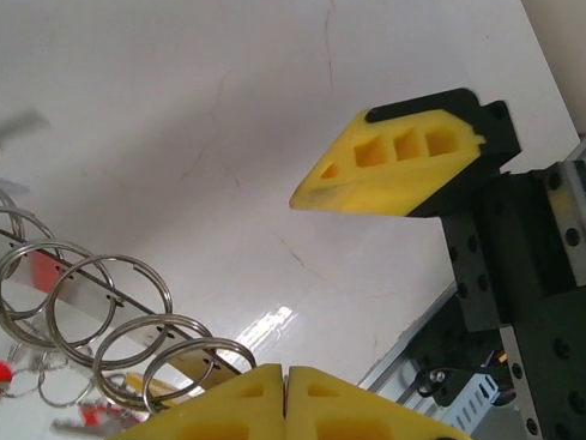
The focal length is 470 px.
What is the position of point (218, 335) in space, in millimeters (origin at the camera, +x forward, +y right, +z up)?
(335, -53, -82)

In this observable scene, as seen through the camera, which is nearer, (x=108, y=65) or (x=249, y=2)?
(x=108, y=65)

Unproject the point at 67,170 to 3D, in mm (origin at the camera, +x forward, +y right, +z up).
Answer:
(292, -142, 31)

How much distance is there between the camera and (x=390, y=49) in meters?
0.44

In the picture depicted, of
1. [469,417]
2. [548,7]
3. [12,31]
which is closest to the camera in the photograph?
[12,31]

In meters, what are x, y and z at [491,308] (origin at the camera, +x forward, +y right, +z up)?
(0.179, 0.075, -0.033)

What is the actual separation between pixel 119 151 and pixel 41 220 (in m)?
0.07

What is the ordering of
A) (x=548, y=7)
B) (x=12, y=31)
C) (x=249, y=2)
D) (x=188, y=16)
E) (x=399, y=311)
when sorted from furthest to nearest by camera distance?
(x=548, y=7)
(x=399, y=311)
(x=249, y=2)
(x=188, y=16)
(x=12, y=31)

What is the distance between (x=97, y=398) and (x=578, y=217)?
27.8 centimetres

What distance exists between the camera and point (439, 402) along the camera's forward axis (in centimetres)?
43.0

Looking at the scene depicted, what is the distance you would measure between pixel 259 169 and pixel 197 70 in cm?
8.6

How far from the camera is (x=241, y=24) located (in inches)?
14.31

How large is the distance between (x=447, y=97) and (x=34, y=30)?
26.1cm

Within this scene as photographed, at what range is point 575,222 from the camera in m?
0.15

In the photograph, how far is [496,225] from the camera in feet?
0.59

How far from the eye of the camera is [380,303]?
1.355ft

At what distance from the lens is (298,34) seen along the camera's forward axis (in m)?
0.39

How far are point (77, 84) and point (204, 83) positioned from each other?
0.09 meters

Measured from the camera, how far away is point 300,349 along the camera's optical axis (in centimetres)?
36.8

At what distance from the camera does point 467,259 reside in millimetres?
192

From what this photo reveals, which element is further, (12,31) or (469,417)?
(469,417)

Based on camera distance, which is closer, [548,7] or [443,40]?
[443,40]

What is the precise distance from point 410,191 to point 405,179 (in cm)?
1.2
